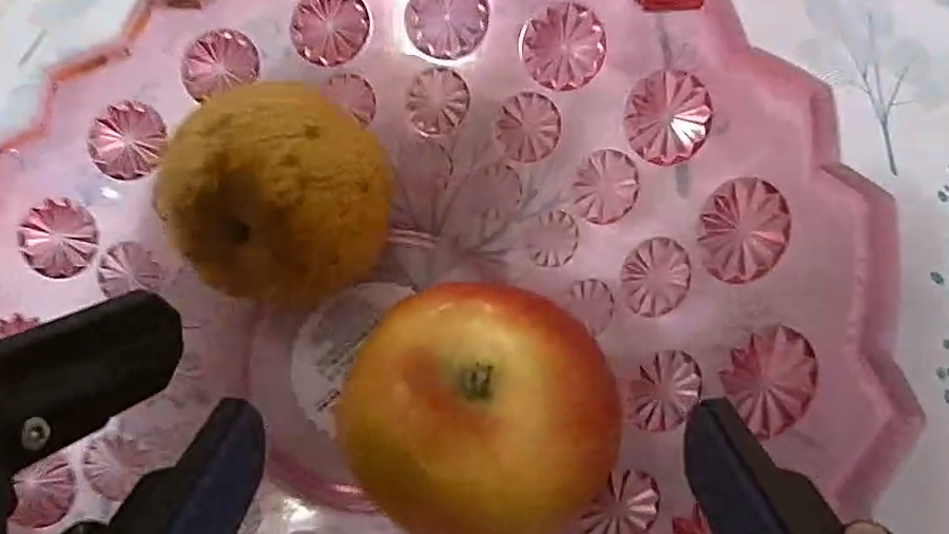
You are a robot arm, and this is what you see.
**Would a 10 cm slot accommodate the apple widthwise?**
yep

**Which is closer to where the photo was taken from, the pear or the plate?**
the plate

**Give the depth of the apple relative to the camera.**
~12.8 cm

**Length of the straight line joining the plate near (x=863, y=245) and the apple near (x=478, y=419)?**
~9.8 cm

